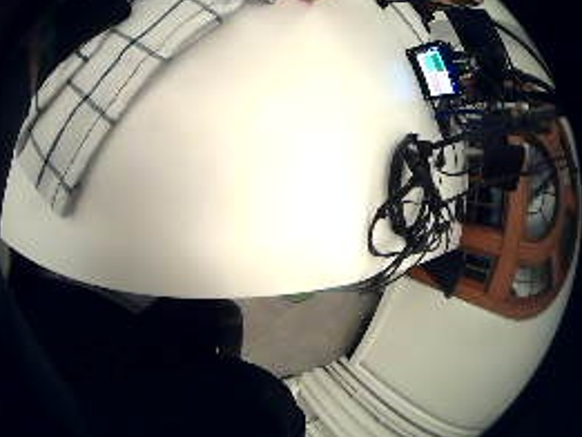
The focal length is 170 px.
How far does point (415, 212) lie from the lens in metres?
0.249

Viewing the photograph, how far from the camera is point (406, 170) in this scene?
207 mm

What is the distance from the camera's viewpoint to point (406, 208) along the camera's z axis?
0.236 meters

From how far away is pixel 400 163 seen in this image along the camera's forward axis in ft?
0.604

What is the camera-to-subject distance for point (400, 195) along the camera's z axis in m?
0.184
